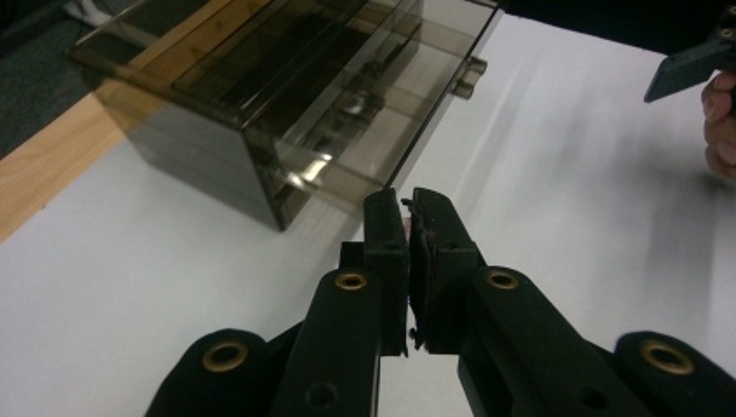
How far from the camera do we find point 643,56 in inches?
14.52

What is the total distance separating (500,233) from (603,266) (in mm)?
71

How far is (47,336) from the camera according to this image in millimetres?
232

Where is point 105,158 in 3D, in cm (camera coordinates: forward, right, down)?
(30.4, -21.4, -4.1)

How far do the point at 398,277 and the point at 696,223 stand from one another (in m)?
0.306

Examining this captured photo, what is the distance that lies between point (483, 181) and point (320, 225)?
0.130m

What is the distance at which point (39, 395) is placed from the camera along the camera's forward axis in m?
0.215

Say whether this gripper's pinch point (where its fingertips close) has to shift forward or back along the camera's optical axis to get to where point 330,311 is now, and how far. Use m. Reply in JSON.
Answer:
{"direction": "back", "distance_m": 0.050}

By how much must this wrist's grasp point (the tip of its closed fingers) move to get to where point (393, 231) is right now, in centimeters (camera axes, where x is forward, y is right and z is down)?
(-2.9, -0.4, -0.2)

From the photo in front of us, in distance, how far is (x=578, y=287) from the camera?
24.9 cm

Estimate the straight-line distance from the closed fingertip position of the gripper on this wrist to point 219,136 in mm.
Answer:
129

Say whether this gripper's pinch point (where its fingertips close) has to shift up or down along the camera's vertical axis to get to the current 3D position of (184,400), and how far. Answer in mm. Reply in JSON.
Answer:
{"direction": "down", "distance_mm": 18}

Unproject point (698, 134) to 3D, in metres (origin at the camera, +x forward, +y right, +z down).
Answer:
(0.317, 0.280, -0.063)

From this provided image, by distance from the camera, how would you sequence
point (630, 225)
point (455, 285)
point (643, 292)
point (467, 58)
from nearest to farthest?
point (455, 285)
point (467, 58)
point (643, 292)
point (630, 225)

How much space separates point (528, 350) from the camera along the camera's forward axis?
56mm

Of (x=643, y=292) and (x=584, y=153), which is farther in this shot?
(x=584, y=153)

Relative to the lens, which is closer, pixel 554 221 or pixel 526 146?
pixel 554 221

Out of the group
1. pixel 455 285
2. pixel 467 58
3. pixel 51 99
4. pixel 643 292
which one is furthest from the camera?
pixel 51 99

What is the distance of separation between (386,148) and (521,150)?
112mm

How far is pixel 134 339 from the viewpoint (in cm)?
23.1

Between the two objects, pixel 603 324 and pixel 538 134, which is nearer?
pixel 603 324

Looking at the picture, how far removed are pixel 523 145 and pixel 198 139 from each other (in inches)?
9.70

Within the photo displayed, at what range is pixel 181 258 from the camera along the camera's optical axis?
0.260 meters

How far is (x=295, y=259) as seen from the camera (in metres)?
0.259

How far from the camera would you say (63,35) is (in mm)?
1478

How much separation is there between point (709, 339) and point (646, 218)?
0.087 metres

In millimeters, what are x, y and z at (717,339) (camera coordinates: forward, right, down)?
(231, 215, 81)
